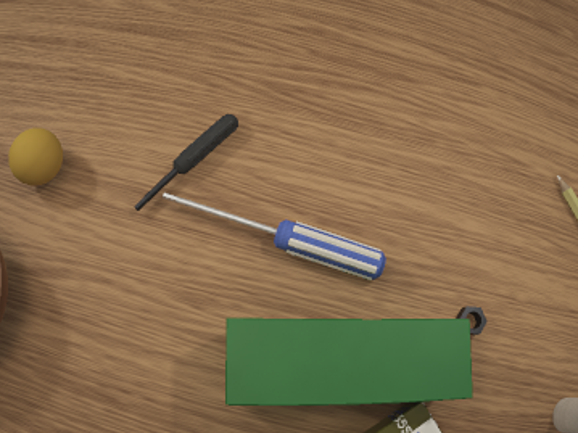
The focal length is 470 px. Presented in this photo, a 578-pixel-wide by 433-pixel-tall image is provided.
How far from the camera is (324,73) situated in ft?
1.235

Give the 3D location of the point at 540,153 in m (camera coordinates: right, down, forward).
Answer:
(0.216, -0.060, 0.366)

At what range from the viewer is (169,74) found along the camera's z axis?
36.9 centimetres

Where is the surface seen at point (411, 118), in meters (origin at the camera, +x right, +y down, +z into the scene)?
(0.097, -0.081, 0.367)

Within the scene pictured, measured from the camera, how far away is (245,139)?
1.155 feet

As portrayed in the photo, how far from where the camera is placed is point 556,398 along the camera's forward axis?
0.297 meters

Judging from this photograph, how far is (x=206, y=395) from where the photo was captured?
29.0cm

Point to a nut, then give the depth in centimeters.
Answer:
(477, 316), 31.1 centimeters

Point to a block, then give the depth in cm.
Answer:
[346, 361], 24.5 cm

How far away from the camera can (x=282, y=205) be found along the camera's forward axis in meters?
0.336

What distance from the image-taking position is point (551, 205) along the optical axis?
1.150 feet

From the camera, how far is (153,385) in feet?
0.951

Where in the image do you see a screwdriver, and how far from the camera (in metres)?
(309,243), 0.306 metres
